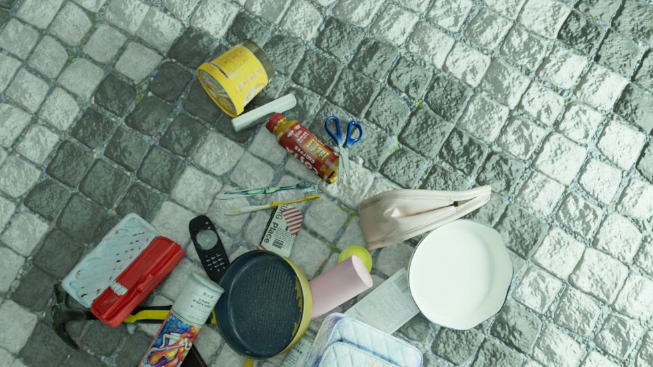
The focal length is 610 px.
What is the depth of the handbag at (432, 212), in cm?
111.0
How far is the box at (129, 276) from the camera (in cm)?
116.9
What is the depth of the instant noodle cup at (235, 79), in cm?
119.9
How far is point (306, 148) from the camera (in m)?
1.17
